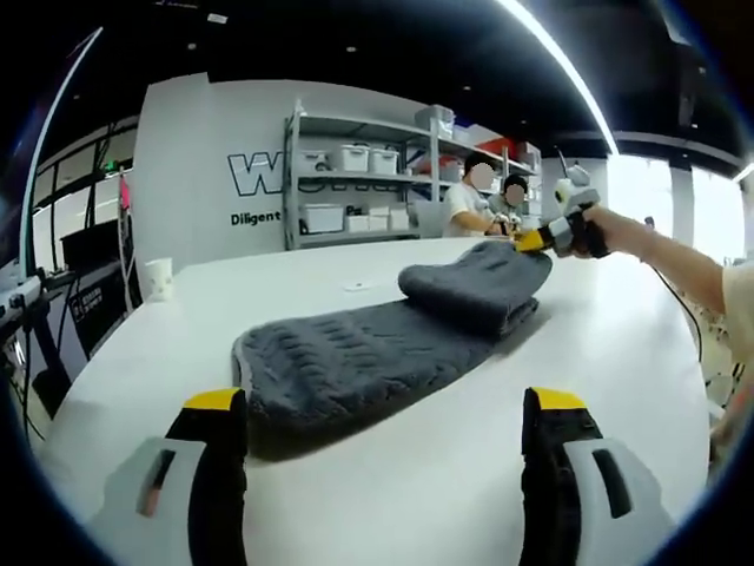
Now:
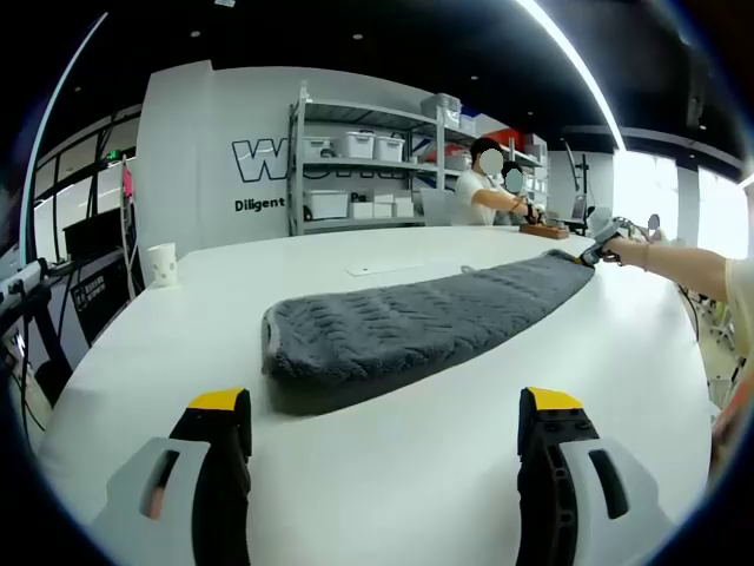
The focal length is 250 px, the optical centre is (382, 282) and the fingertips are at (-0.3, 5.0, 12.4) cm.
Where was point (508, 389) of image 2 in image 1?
[502, 407]
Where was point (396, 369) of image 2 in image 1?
[379, 402]
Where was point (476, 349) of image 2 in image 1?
[459, 371]
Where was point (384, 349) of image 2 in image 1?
[364, 382]
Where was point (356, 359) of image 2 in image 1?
[334, 396]
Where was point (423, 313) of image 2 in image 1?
[401, 335]
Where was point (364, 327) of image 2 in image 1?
[339, 356]
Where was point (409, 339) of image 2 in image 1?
[388, 366]
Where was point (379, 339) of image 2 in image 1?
[357, 368]
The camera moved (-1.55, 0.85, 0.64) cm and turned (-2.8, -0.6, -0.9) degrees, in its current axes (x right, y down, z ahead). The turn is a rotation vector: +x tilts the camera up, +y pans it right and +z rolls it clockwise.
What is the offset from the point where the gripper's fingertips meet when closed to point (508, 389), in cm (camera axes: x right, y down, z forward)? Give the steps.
Same point in image 1: (502, 407)
Lens distortion: too large to triangulate
Depth by eye ≈ 16.4 cm
Right of the camera ≈ 9.8 cm
Down from the camera ≈ 8.4 cm
Offset = (right, down, depth) − fingertips = (9.8, 8.4, 16.4) − (-0.3, 5.0, 12.4) = (10.1, 3.4, 4.0) cm
Would the fingertips close on that exact spot? no
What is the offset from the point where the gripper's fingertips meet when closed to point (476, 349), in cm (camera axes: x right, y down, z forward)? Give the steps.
Same point in image 1: (459, 371)
Lens distortion: too large to triangulate
Depth by eye ≈ 20.9 cm
Right of the camera ≈ 8.5 cm
Down from the camera ≈ 6.1 cm
Offset = (right, down, depth) − fingertips = (8.5, 6.1, 20.9) − (-0.3, 5.0, 12.4) = (8.8, 1.1, 8.5) cm
Would the fingertips close on that exact spot? no
